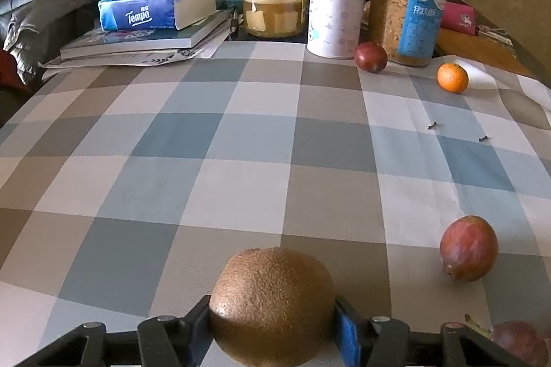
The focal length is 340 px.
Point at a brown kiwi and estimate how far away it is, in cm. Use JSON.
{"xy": [273, 307], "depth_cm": 11.9}
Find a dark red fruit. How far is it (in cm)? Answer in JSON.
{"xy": [371, 58], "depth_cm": 32.8}
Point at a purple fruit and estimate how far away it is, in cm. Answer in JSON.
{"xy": [519, 343], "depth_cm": 12.2}
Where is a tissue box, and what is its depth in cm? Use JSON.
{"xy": [156, 8], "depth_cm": 37.4}
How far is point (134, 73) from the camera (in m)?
0.352
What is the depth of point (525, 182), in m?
0.239
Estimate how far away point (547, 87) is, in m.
0.367
